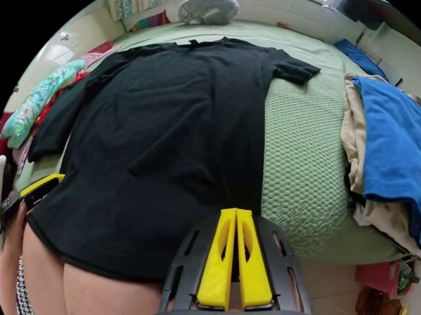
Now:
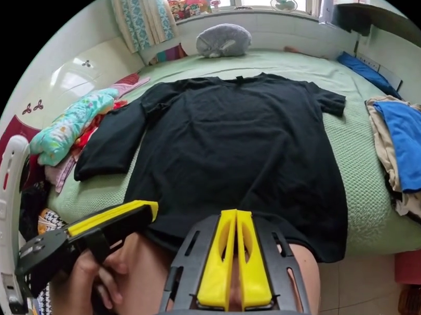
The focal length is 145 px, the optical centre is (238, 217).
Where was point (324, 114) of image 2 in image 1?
[277, 80]
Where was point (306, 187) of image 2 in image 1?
[205, 171]
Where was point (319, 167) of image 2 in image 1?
[233, 144]
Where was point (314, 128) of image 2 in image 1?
[250, 94]
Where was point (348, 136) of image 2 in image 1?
[303, 108]
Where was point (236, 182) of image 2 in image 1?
[126, 164]
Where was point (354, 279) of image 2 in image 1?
[308, 273]
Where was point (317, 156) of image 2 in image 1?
[236, 128]
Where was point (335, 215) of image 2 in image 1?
hidden
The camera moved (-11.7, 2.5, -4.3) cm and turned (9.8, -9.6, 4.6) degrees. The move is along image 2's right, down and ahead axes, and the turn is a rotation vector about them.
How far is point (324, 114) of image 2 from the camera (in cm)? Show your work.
Same point in image 1: (277, 80)
Lens distortion: too large to triangulate
Estimated depth: about 25.8 cm
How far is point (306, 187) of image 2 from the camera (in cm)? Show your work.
Same point in image 1: (205, 171)
Lens distortion: too large to triangulate
Estimated depth: about 20.6 cm
